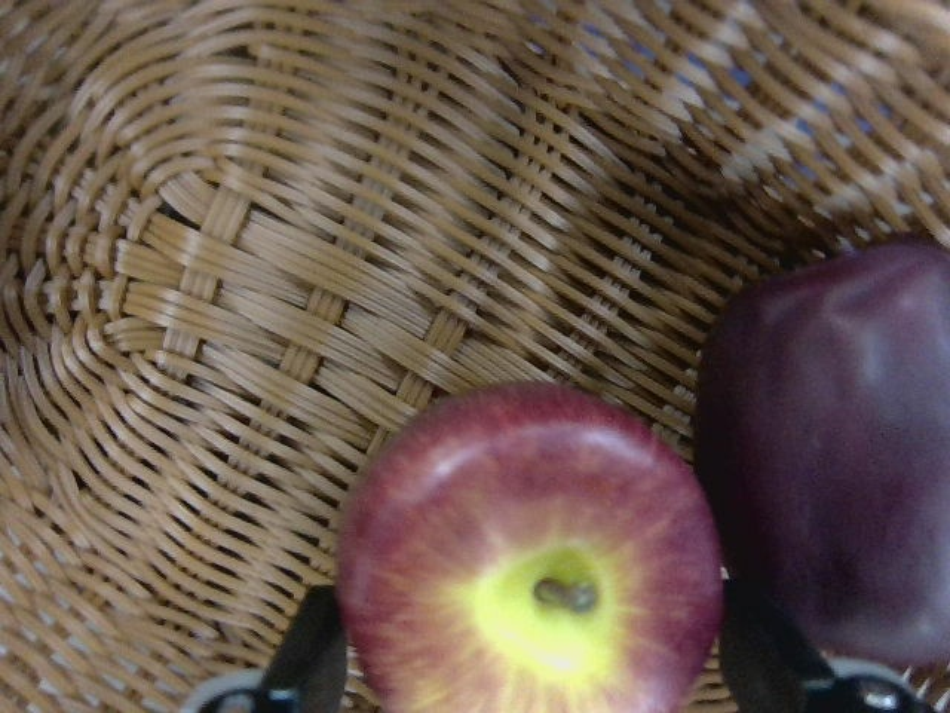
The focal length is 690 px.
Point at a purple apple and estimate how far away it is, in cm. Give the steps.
Position in the image: (529, 542)
Edge pixels: (340, 548), (717, 548)
Span in pixels = 717 - 340 = 377 px
True span ≈ 7.2 cm
Distance = focal length · true span / span in pixels = 690 · 7.2 / 377 = 13.2 cm
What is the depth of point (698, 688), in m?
0.200
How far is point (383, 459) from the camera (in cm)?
13.2
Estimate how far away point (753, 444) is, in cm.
14.4
